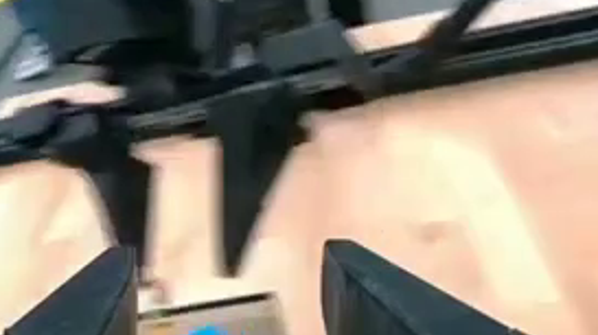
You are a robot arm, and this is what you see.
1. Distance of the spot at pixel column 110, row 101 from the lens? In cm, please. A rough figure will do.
Approx. 33 centimetres.
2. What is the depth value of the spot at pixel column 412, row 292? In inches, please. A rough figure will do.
Approx. 4 inches.
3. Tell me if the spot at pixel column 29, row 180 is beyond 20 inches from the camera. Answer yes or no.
Yes.
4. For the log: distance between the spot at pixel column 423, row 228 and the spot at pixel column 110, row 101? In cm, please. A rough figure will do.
Approx. 31 centimetres.
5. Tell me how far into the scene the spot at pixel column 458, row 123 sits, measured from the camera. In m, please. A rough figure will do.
Approx. 0.68 metres.
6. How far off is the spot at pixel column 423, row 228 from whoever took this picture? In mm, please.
Approx. 569 millimetres.
